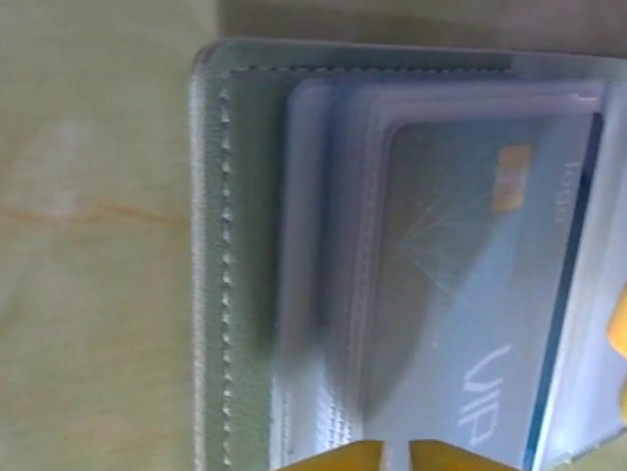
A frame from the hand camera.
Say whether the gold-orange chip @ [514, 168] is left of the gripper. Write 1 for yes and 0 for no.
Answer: 0
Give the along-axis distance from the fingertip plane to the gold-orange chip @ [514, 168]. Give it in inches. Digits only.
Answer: 1.1
